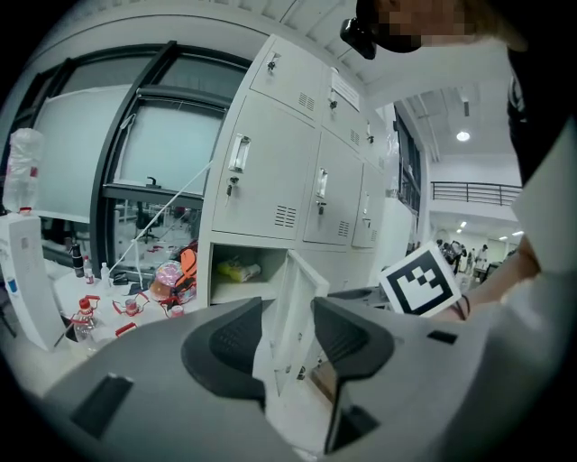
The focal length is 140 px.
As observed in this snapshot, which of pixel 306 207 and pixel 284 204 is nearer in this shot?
pixel 284 204

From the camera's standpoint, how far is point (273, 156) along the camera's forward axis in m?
0.377

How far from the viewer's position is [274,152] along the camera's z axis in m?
0.376

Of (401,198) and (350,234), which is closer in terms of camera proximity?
(350,234)

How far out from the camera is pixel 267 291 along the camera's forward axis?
524 millimetres

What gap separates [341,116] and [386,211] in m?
0.613

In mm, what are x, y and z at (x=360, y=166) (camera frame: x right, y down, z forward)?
(349, -315, 579)

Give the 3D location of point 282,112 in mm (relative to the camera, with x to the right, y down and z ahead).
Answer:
(-17, -392, 365)

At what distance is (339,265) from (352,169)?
0.444 meters

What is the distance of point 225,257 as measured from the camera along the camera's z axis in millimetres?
681

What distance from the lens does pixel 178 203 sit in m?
0.798

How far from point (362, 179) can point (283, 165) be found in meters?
0.436

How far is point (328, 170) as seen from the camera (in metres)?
0.484

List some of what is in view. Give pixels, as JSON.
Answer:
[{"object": "door", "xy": [297, 294]}]

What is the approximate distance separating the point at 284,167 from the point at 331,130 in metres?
0.294

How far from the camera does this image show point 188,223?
4.180ft

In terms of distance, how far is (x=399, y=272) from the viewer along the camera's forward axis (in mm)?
110

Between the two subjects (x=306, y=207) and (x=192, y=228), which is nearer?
(x=306, y=207)
